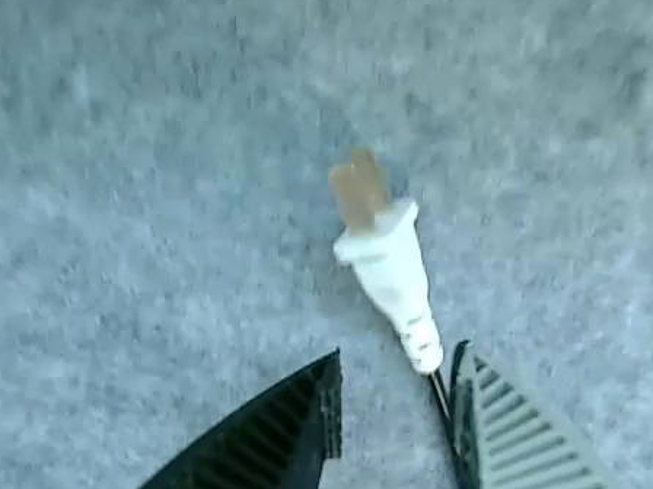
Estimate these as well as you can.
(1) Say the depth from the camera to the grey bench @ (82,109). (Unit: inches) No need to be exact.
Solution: 6 inches or so.
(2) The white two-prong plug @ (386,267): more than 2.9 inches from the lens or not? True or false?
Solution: true
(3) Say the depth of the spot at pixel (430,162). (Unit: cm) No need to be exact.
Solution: The camera is 15 centimeters from the spot at pixel (430,162).
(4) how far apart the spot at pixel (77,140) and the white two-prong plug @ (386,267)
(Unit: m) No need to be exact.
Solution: It comes to 0.08 meters.
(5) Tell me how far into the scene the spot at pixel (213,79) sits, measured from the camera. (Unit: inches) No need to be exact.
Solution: Depth: 6 inches.
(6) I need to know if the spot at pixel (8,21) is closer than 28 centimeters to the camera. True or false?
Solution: true
